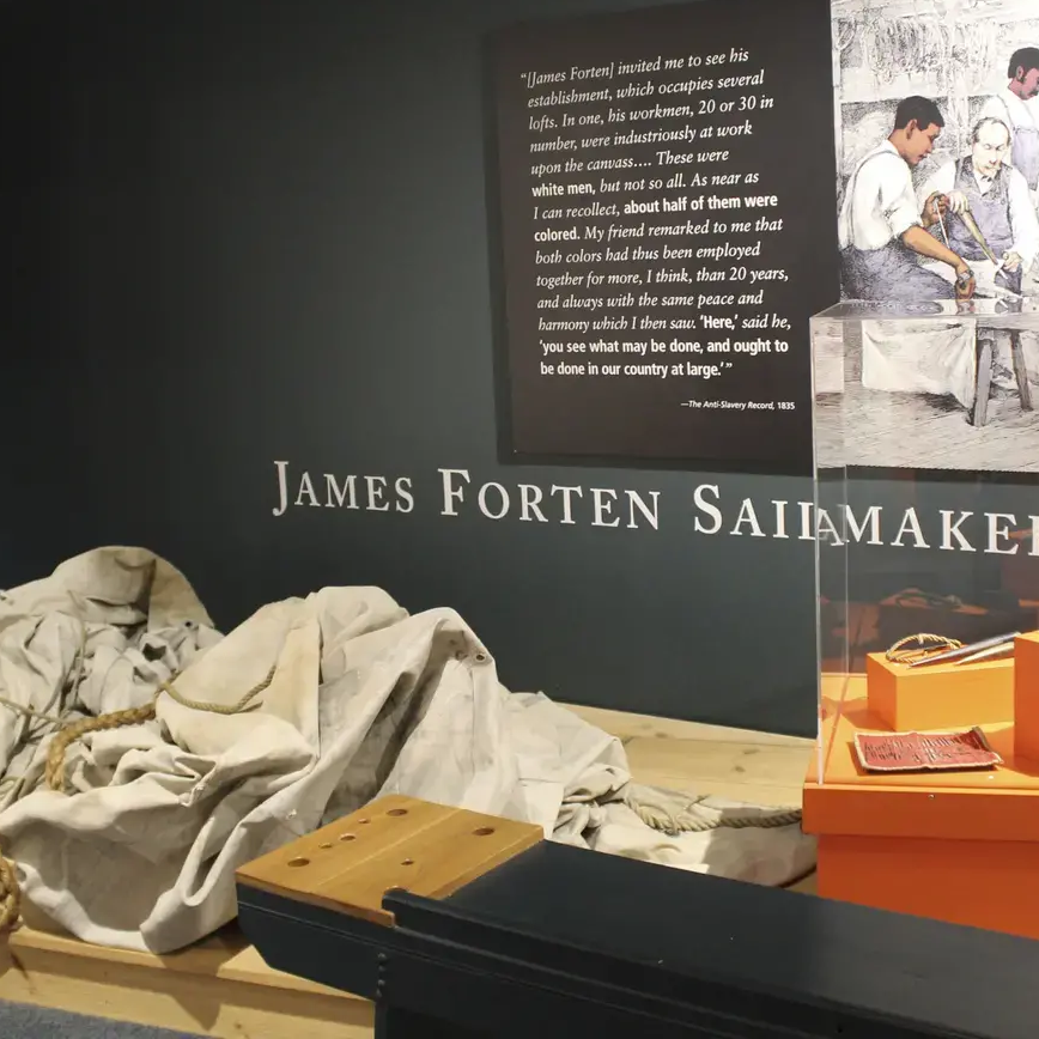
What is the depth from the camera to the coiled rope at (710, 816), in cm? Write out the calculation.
Opposite edges: (624, 799), (800, 825)
Real size across the view ≈ 35.1 cm
Size in pixels = √((800 - 624)² + (825 - 799)²) = 178 px
Focal length ≈ 1290 px
Depth = focal length · real size / size in pixels = 1290 · 35.1 / 178 = 254.4 cm
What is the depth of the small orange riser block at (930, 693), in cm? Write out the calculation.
Opposite edges: (866, 691), (1013, 694)
Real size across the view ≈ 25.3 cm
Size in pixels = √((1013 - 866)² + (694 - 691)²) = 147 px
Depth = focal length · real size / size in pixels = 1290 · 25.3 / 147 = 222.0 cm
